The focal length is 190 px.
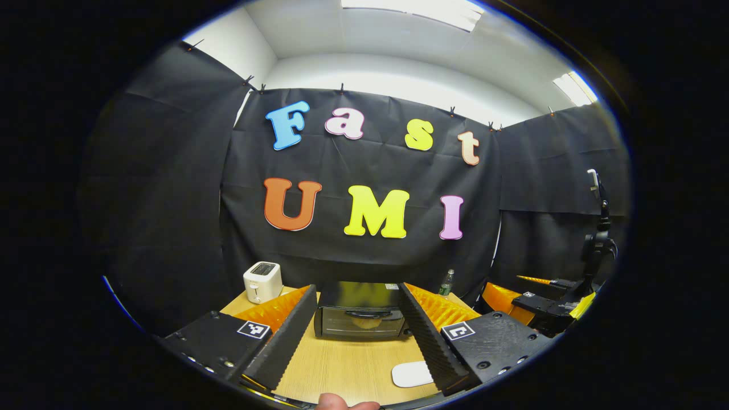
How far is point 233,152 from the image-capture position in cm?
80.9

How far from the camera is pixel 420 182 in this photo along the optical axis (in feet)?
3.322

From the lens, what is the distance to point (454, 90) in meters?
1.011

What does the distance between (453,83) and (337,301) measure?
1.775 metres

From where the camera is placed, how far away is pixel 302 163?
94.0 centimetres

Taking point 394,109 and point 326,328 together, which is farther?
point 394,109

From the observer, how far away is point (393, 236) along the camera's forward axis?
3.231 feet

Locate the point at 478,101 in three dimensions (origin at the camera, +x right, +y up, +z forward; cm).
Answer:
(94.3, 100.7, 100.6)

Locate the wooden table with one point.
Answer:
[347, 370]

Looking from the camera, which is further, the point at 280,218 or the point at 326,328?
the point at 280,218

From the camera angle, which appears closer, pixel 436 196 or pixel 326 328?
pixel 326 328

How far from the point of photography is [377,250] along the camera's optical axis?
38.10 inches

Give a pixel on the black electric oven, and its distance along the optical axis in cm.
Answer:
(360, 312), 45.6 cm

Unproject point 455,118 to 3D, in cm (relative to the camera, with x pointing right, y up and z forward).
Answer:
(67.5, 75.3, 104.4)

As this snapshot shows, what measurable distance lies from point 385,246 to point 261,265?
659mm

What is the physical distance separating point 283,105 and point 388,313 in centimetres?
134.0

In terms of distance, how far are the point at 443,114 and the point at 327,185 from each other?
0.984 meters

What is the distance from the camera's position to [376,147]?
1.003 meters

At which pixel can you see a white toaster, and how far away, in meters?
(262, 282), 0.585 meters

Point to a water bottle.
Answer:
(447,283)

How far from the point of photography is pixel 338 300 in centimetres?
50.5

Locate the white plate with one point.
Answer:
(413, 374)
